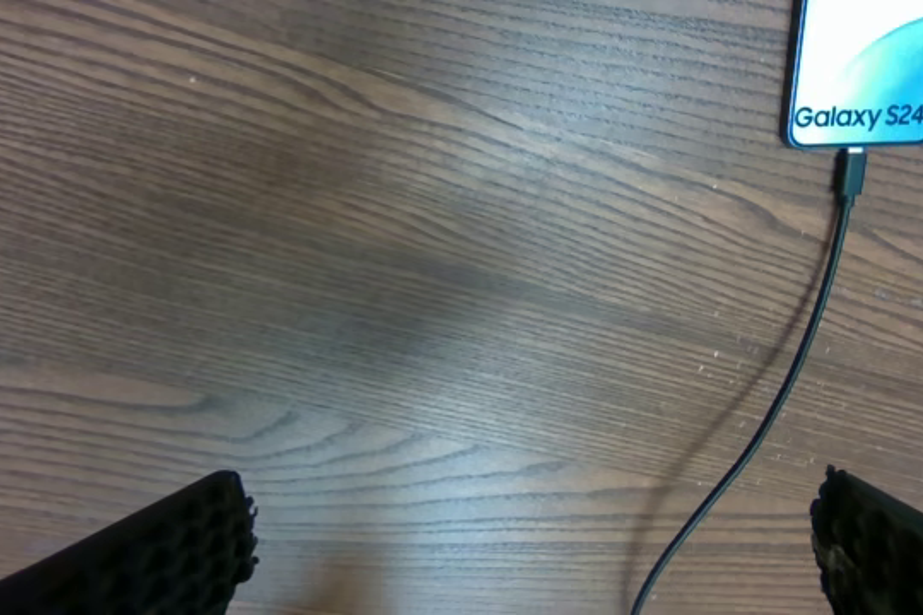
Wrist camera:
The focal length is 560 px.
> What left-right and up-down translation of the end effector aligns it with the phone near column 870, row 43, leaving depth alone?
Right: 16 cm, up: 7 cm
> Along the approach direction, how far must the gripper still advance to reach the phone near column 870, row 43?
Around 20 cm
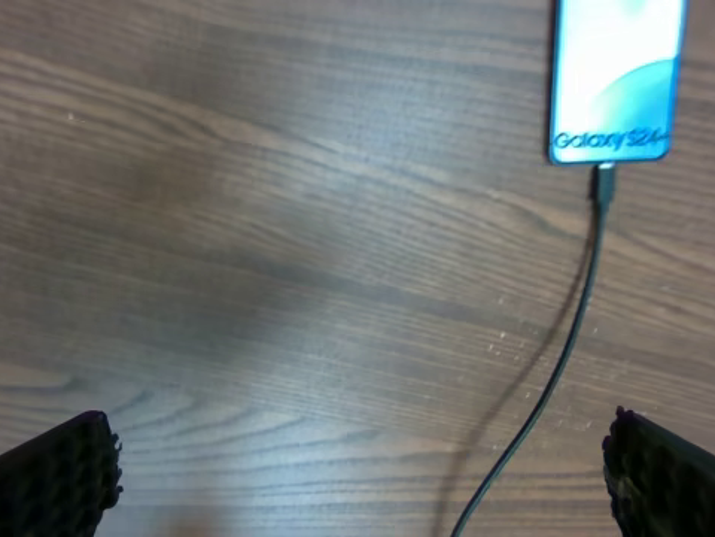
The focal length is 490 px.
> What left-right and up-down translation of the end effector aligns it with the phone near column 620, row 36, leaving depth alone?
Right: 15 cm, up: 7 cm
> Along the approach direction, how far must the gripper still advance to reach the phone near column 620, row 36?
Around 22 cm
